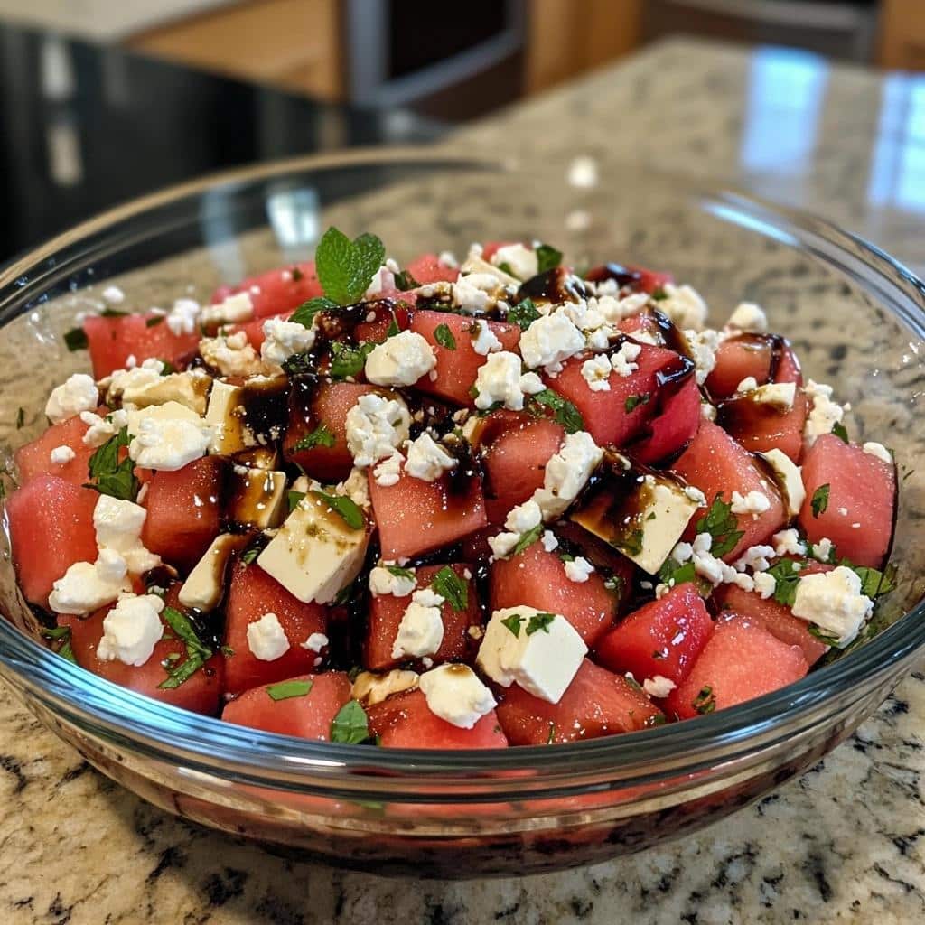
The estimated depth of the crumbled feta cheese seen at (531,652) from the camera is 390 mm.
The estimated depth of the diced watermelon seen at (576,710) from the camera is 400 mm.
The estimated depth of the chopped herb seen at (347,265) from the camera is 464 mm.
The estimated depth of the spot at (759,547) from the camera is 435 mm.
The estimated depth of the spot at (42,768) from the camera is 450 mm.
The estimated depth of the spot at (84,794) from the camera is 440 mm.
